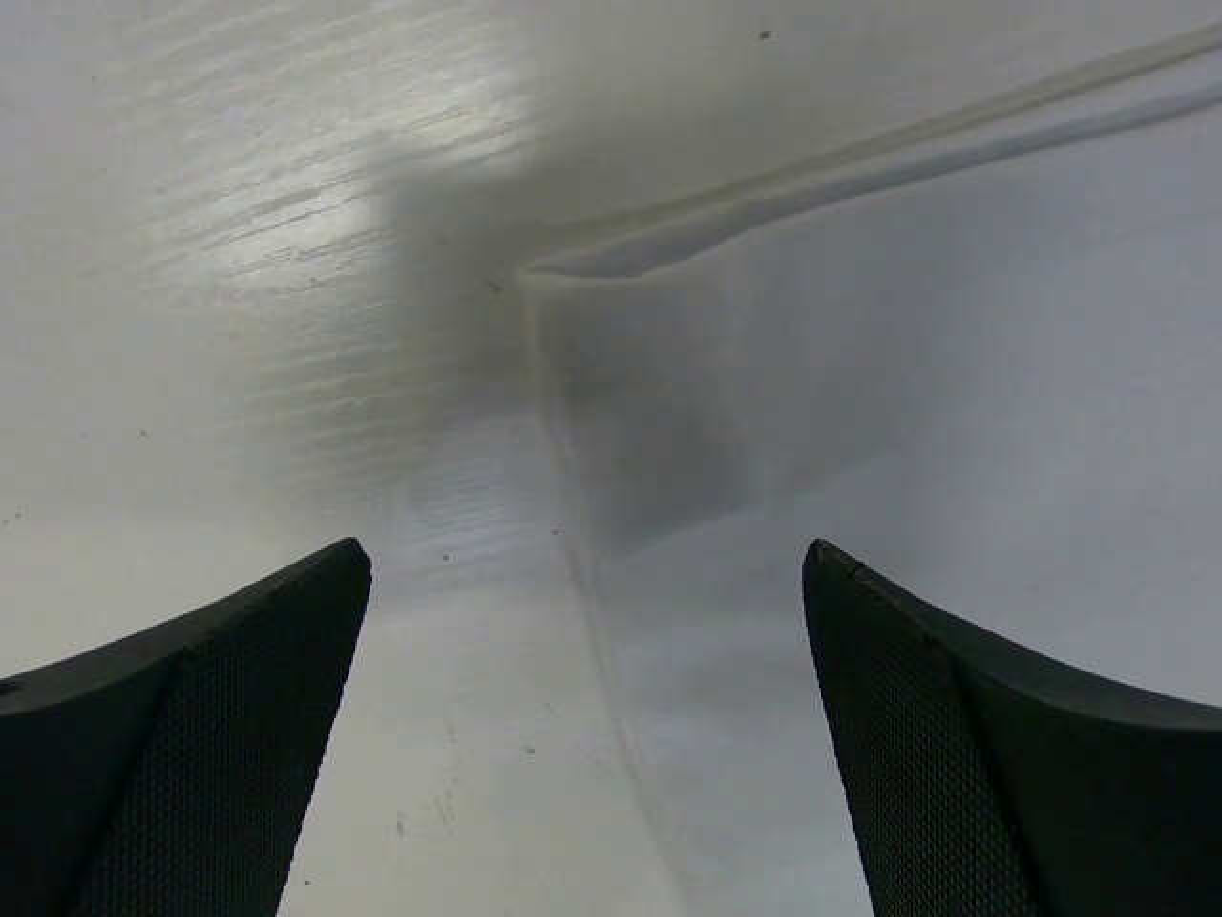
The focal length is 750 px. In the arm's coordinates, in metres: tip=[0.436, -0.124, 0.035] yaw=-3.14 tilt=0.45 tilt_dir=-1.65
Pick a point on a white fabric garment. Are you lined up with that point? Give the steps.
White fabric garment: pixel (936, 358)
Going straight down, the gripper lands at: (581, 503)
Error right in the image ~ 0.073 m
Error up in the image ~ 0.034 m
Image right, in the arm's axes = (cos(yaw), sin(yaw)) = (cos(-3.14), sin(-3.14)) = (-1.000, -0.002)
Image up, in the arm's axes = (-sin(yaw), cos(yaw)) = (0.002, -1.000)
Move = error right * image right + error up * image up = 0.073 * (-1.000, -0.002) + 0.034 * (0.002, -1.000) = (-0.073, -0.034) m
Target = tip + move = (0.436, -0.124) + (-0.073, -0.034) = (0.363, -0.158) m
Distance to move = sqrt((-0.073)**2 + (-0.034)**2) = 0.081 m
Lined up (within 0.02 m)? 0.081 >= 0.02, so no
